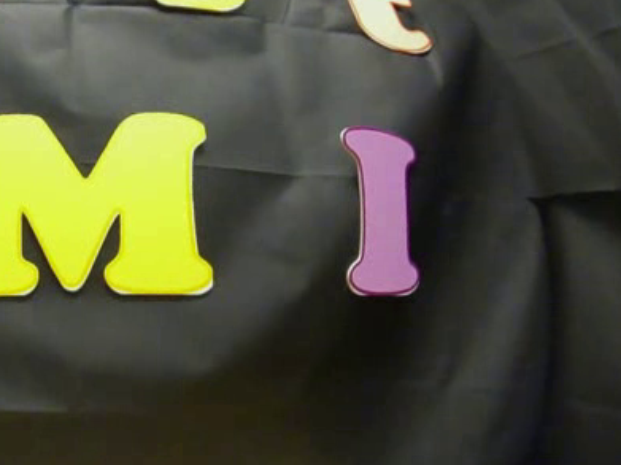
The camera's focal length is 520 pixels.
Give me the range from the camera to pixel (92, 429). 52.9 cm
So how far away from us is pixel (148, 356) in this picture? 58.8 cm
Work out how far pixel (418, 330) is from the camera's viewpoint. 78.8 cm
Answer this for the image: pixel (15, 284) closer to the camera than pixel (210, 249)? Yep
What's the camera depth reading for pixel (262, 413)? 64.6 cm
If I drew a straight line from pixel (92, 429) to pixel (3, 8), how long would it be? 75.3 cm
